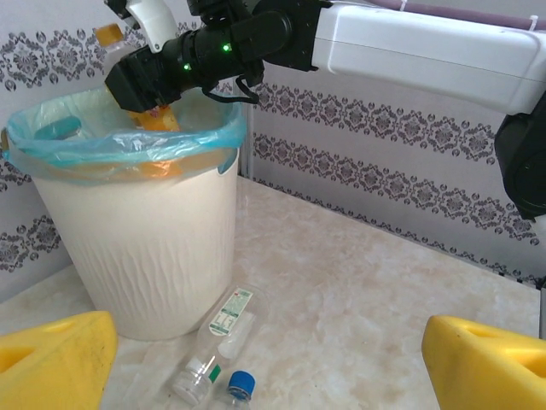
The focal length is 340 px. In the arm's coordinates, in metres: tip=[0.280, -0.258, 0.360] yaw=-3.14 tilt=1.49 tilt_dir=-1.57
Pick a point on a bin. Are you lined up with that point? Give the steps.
Bin: at (145, 248)
Spot straight below the gripper: below the picture
Error right in the picture ~ -0.134 m
Error up in the picture ~ 0.234 m
Picture right, in the arm's axes = (cos(yaw), sin(yaw)) = (cos(-3.14), sin(-3.14)) = (-1.000, -0.002)
Picture up, in the arm's axes = (-sin(yaw), cos(yaw)) = (0.002, -1.000)
Move = error right * picture right + error up * picture up = -0.134 * (-1.000, -0.002) + 0.234 * (0.002, -1.000) = (0.134, -0.234) m
Goal = tip + move = (0.280, -0.258) + (0.134, -0.234) = (0.414, -0.492) m
Distance to move = sqrt(0.134**2 + (-0.234)**2) = 0.270 m
Lined up (within 0.02 m)? 0.270 >= 0.02, so no
